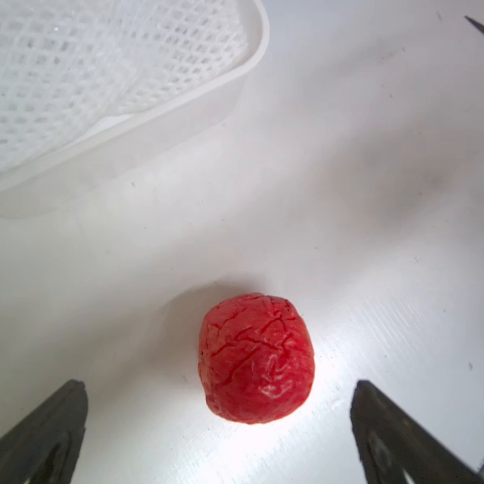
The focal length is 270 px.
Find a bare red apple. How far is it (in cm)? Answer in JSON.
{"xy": [255, 357], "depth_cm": 14.2}
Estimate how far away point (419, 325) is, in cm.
22.3
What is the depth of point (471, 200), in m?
0.262
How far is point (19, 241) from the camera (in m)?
0.189
